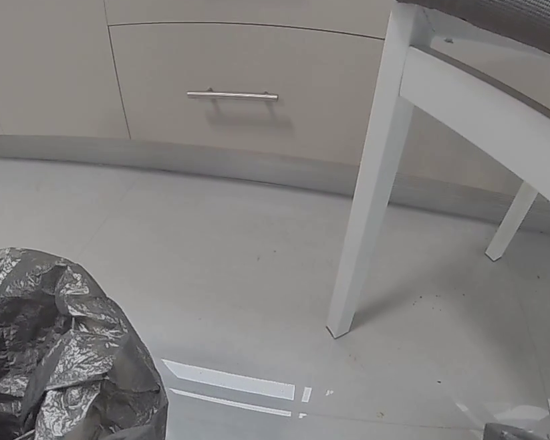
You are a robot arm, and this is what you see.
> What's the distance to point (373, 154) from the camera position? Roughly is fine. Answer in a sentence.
Point (373, 154) lies at roughly 30 centimetres from the camera.
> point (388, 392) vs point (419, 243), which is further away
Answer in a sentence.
For point (388, 392) versus point (419, 243), the deeper object is point (419, 243).
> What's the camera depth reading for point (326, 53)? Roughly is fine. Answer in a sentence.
The range from the camera to point (326, 53) is 50 centimetres.
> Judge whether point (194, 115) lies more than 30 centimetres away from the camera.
Yep
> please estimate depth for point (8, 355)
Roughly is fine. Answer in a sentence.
The distance from the camera to point (8, 355) comes out to 22 centimetres.
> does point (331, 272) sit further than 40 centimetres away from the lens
Yep
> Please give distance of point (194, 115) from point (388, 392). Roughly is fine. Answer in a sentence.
As the crow flies, point (194, 115) to point (388, 392) is 55 centimetres.
